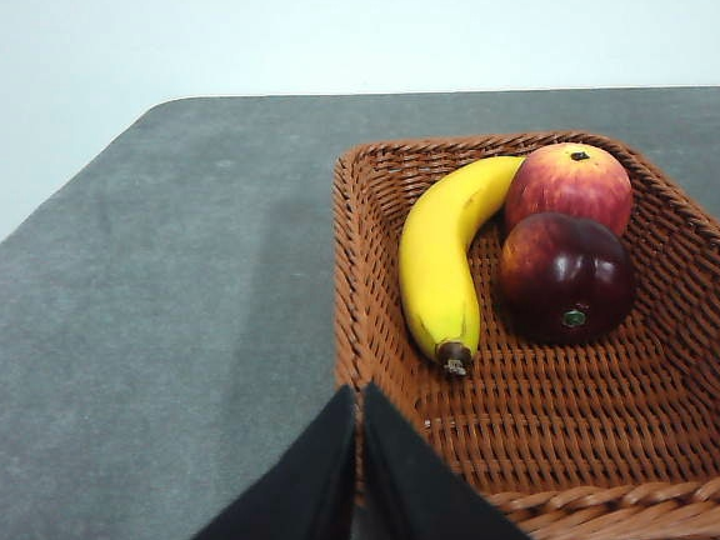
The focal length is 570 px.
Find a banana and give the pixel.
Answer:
(446,263)

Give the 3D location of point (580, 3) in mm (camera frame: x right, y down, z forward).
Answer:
(246, -298, 634)

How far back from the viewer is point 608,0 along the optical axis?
0.632m

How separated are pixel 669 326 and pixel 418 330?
5.30 inches

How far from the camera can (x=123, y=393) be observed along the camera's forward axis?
0.286 m

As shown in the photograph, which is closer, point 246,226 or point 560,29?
point 246,226

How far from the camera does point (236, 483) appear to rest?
0.242m

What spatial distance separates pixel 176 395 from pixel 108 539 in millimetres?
76

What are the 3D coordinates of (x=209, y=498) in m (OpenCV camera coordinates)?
(-0.062, 0.094, 0.236)

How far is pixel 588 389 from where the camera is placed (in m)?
0.272

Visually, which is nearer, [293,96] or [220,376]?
[220,376]

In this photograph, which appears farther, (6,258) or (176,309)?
(6,258)

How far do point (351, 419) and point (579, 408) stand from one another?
0.629 ft

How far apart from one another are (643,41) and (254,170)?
0.479 metres

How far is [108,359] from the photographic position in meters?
0.308

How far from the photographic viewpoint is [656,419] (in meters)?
0.256

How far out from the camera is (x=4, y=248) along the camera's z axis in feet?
1.335

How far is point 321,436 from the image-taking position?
0.097 m
